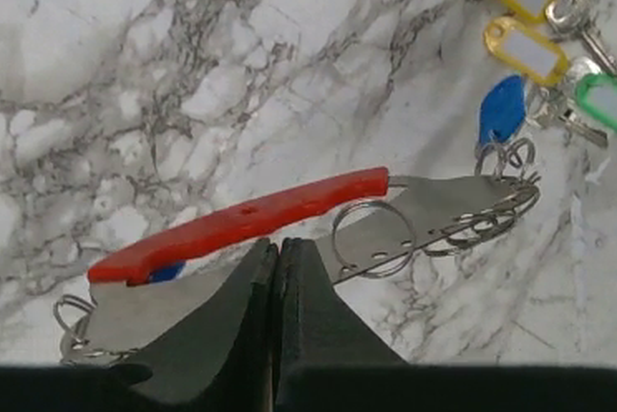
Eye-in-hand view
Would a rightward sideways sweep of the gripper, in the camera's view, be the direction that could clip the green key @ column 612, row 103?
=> Yes.
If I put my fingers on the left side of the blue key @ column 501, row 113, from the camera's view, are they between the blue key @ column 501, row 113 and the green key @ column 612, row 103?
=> No.
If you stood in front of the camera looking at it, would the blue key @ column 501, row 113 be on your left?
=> Yes.
